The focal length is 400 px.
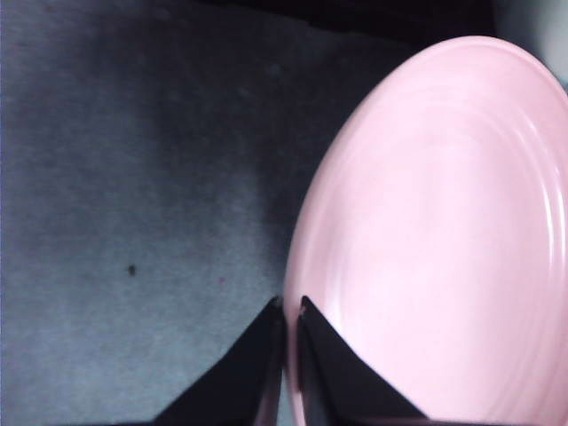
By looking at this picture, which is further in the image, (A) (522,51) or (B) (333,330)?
(A) (522,51)

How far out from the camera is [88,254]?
187 millimetres

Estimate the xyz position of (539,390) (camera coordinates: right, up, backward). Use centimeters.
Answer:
(12.7, -9.0, -20.6)

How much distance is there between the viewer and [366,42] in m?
0.24

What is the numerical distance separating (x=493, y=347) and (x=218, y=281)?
0.448 ft

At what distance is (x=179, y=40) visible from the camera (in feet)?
0.66

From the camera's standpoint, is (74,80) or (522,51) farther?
(74,80)

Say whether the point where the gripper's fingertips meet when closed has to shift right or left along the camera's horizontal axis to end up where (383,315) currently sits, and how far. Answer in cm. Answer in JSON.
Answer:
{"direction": "right", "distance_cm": 3.2}

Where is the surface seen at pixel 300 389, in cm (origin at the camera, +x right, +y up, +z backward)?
(0.2, -4.5, -10.4)

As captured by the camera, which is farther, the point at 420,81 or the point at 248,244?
the point at 248,244

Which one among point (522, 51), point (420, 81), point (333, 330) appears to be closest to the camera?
point (333, 330)

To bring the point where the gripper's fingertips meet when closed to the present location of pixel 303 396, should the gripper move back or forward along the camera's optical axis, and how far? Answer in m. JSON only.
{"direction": "back", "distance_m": 0.017}

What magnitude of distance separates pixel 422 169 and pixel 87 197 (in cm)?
14.8

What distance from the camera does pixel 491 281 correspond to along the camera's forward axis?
18.5 cm

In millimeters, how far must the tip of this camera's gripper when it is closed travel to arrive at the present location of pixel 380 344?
41

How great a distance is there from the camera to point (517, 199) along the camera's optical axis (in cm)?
19.2

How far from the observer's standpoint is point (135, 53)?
19.3 centimetres

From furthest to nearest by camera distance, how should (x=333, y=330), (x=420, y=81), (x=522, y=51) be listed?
(x=522, y=51) > (x=420, y=81) > (x=333, y=330)

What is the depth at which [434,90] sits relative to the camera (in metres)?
0.14

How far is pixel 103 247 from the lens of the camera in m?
0.19

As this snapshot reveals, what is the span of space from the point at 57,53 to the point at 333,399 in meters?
0.19

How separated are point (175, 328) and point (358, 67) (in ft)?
0.58

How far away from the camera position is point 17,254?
0.18 meters

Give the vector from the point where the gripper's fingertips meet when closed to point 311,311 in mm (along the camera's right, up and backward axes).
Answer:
(5, 3, 14)

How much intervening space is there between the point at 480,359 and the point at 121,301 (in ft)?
0.56

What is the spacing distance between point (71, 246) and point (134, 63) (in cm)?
9.1

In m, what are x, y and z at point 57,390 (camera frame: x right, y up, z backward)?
(-0.107, -0.081, -0.184)
